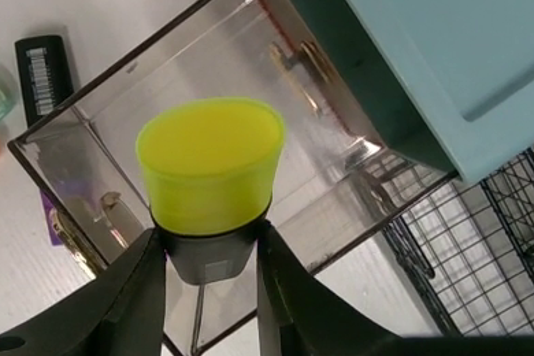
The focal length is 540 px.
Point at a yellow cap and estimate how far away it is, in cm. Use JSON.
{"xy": [208, 154], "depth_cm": 12.1}
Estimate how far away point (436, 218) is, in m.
0.289
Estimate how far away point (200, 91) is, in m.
0.278
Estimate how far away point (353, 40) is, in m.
0.196
